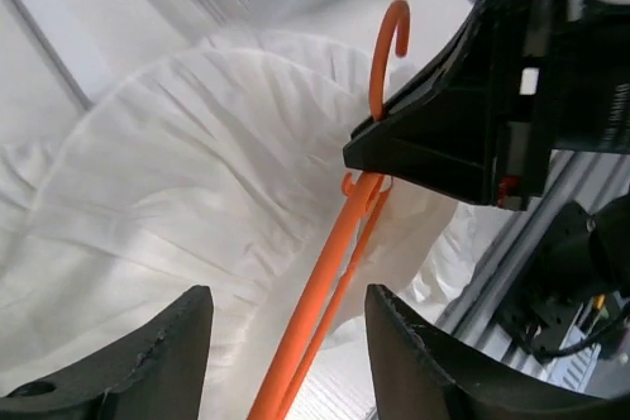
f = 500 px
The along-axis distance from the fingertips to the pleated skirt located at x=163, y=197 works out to 195 millimetres.
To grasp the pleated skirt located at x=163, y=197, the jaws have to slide left.
